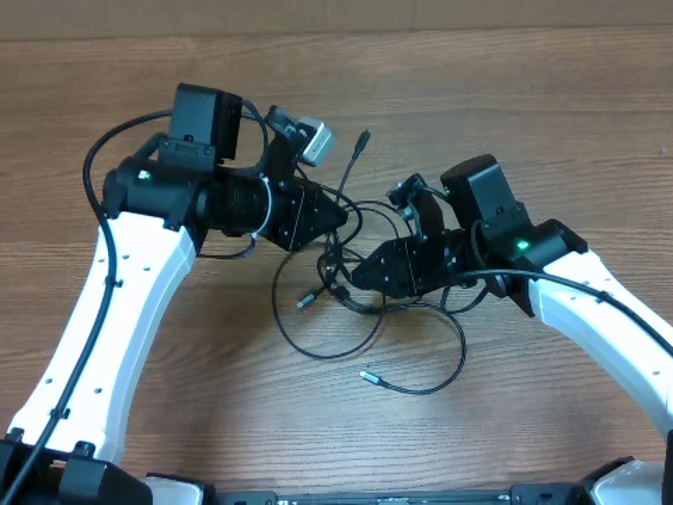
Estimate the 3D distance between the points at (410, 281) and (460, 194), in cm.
11.3
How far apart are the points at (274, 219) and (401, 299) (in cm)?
17.9
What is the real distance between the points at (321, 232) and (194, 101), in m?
0.203
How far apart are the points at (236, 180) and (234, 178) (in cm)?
0.2
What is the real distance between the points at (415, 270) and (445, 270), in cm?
3.2
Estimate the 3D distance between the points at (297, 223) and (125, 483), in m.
0.283
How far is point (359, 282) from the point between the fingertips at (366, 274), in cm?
2.8
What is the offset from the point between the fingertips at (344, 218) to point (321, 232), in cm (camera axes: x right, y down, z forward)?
-2.4, 1.7, -2.8
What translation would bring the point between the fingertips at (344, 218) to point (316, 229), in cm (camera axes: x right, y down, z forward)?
-2.9, 1.4, -3.6
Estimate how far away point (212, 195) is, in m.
0.521
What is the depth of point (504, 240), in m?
0.633
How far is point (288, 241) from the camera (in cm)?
62.7
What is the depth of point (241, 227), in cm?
61.7
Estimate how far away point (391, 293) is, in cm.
72.0
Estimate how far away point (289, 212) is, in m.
0.628
